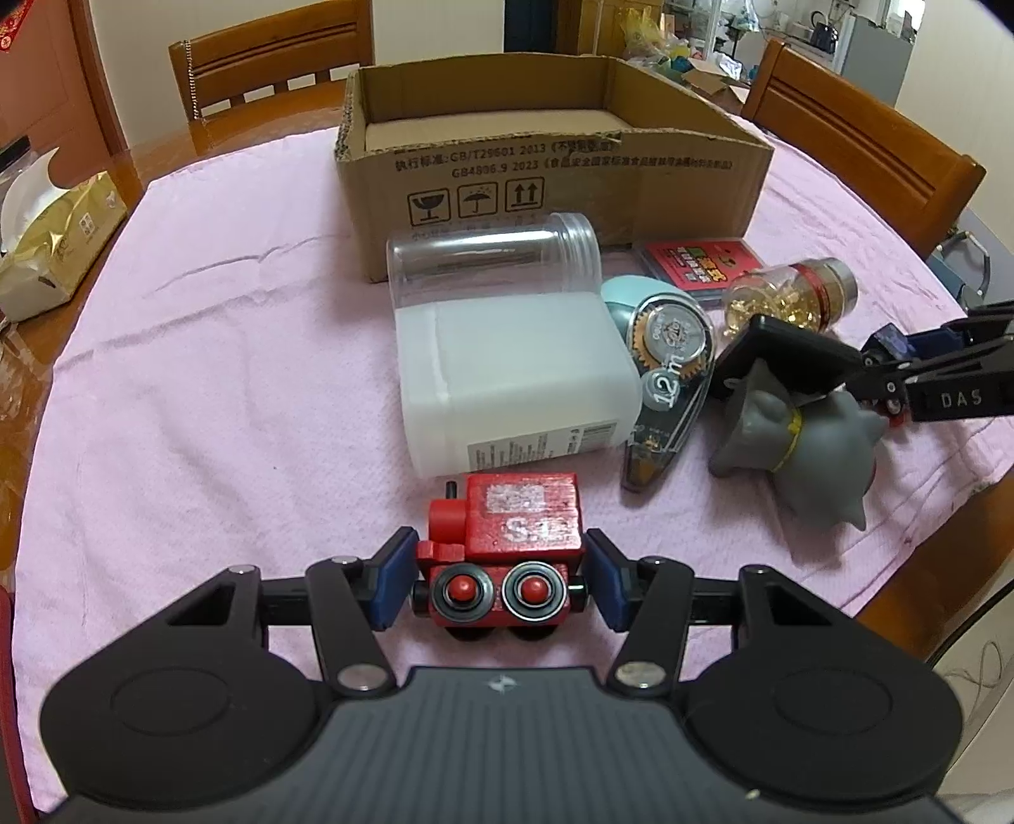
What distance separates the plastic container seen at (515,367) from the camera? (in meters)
0.158 m
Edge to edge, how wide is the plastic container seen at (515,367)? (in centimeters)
8.0 cm
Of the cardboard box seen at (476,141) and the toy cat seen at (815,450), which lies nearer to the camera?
the toy cat
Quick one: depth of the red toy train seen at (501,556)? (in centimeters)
12.9 cm
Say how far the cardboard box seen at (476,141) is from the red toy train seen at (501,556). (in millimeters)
174 mm
